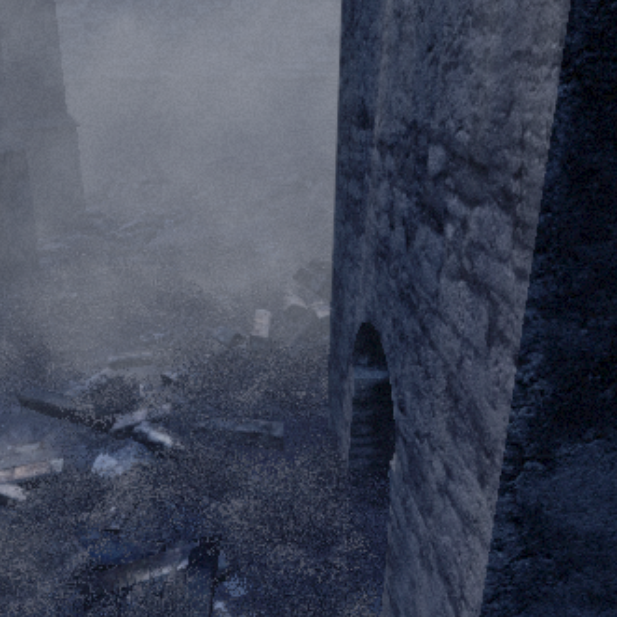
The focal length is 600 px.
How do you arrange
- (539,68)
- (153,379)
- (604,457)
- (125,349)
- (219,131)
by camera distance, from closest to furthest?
(539,68) < (604,457) < (153,379) < (125,349) < (219,131)

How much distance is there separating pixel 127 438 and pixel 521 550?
14.6ft

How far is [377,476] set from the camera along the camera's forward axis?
4.95m

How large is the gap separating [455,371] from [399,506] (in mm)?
1230

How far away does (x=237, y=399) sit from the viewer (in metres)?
6.05

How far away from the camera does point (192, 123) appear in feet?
67.5

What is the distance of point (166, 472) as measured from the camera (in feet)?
16.4

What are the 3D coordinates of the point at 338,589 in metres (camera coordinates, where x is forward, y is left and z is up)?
(4.09, -0.17, -1.85)

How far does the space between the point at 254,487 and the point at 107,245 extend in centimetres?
757

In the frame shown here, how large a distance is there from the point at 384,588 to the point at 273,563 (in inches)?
32.7

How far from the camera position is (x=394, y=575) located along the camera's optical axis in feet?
11.6

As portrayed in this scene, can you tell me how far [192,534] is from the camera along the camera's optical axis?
15.3 feet

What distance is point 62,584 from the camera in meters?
3.94

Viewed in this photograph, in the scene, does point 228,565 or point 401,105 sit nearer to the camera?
point 401,105

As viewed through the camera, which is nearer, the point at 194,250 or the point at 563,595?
the point at 563,595

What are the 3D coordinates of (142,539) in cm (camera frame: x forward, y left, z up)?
(463, 132, -179)

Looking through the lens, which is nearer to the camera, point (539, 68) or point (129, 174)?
point (539, 68)

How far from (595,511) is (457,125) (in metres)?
1.45

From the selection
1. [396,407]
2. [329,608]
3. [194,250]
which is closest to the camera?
[396,407]

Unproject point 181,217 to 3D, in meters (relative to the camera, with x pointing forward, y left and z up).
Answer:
(12.99, 2.89, 2.06)

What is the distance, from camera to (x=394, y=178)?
127 inches

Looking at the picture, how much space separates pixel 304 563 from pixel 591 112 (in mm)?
3376

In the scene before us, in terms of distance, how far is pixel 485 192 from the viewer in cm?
209
